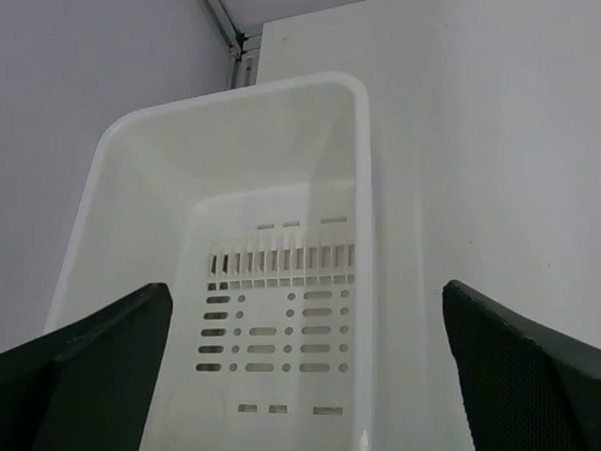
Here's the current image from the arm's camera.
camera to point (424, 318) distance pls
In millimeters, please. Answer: 463 millimetres
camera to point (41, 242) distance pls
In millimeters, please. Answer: 399 millimetres
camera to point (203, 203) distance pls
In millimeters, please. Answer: 582 millimetres
